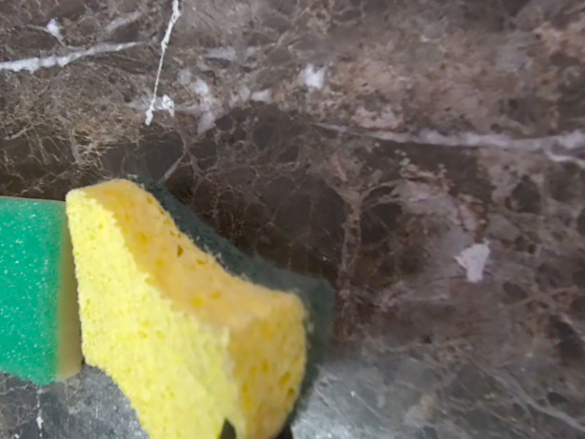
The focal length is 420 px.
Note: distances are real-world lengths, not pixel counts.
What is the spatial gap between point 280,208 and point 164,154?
53mm

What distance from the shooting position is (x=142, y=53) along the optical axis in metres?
0.165

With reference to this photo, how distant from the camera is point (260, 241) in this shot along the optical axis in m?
0.155

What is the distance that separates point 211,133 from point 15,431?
16.6 centimetres

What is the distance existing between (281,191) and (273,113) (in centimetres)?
2.7

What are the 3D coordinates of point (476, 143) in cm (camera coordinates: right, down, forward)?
(5.6, -2.2, 13.4)

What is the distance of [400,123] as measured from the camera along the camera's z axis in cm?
14.0

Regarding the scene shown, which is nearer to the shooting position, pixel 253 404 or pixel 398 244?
pixel 253 404

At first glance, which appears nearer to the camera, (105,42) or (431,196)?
(431,196)

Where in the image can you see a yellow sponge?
(175, 302)

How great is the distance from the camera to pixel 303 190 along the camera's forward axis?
150 millimetres

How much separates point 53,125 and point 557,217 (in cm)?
19.6

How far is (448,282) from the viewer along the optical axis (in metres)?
0.138

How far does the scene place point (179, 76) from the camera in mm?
161

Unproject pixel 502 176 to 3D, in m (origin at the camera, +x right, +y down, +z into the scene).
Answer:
(0.062, -0.012, 0.133)

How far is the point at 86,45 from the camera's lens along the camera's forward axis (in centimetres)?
17.3

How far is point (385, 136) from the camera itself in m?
0.141

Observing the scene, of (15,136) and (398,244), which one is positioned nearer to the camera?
(398,244)
